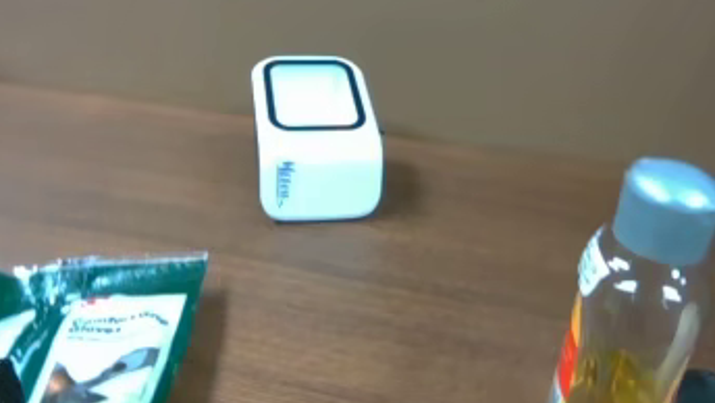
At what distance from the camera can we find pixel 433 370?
369 mm

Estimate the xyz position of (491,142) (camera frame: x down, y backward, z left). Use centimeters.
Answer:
(-5.6, -62.6, -12.4)

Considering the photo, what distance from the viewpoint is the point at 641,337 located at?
231 millimetres

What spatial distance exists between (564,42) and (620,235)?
371 millimetres

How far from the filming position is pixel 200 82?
0.653 metres

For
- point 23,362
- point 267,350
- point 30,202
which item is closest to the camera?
point 23,362

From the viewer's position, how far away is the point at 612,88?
0.578 m

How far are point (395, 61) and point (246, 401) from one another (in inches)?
14.10

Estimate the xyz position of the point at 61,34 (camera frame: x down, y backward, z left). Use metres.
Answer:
(-0.167, -0.657, 0.296)

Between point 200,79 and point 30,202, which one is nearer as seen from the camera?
point 30,202

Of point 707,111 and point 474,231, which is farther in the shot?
point 707,111

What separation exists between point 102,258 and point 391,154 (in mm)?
266

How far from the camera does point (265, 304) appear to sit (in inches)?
16.07

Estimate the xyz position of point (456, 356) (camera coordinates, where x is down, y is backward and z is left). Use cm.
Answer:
(8.5, -38.1, -5.4)

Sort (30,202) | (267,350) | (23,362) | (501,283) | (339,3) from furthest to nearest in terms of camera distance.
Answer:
(339,3) → (30,202) → (501,283) → (267,350) → (23,362)

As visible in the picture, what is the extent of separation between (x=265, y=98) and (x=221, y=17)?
0.158m

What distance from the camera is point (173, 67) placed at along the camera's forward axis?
650 mm

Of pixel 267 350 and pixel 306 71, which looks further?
pixel 306 71

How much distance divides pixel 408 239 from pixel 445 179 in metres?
0.103

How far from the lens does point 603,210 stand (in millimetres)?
536

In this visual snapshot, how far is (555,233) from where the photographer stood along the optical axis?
503 millimetres

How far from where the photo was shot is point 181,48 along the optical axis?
63.9 centimetres

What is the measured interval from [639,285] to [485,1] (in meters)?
0.387
